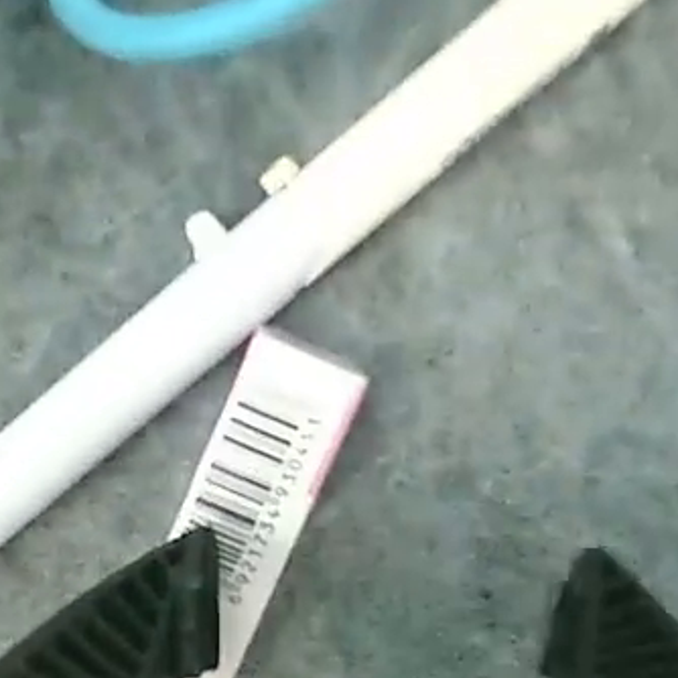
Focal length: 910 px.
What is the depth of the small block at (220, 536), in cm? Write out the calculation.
Actual span ≈ 1.6 cm
Edge pixels: (174, 515), (285, 565)
Span in pixels = √((285 - 174)² + (565 - 515)²) = 122 px
Depth = focal length · actual span / span in pixels = 910 · 1.6 / 122 = 11.9 cm
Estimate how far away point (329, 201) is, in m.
0.12
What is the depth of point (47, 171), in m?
0.13
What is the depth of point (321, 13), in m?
0.12
